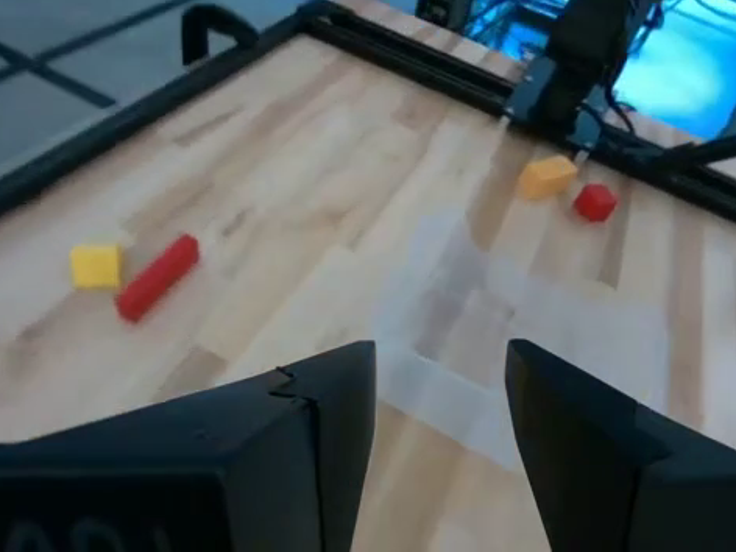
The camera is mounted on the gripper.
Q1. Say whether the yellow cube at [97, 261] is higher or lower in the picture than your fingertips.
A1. In the picture, the yellow cube at [97, 261] appears higher than the fingertips.

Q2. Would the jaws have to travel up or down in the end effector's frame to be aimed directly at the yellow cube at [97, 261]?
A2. To aim directly at the yellow cube at [97, 261], the end effector must shift, in its own frame, down.

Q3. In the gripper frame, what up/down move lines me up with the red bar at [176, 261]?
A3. The up/down offset of the red bar at [176, 261] from the tool axis, in gripper coordinates, is 6.4 cm down.

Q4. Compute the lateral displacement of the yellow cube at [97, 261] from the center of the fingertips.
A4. The left/right displacement of the yellow cube at [97, 261] relative to the tool tip is 23.2 cm to the left.

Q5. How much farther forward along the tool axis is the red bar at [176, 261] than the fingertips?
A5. In the gripper's forward direction, the gap from the tips to the red bar at [176, 261] measures 26.5 cm.

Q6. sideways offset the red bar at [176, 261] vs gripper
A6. The horizontal offset in the image from the tool tip to the red bar at [176, 261] is 17.6 cm to the left.

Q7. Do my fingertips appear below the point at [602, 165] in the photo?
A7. Yes.

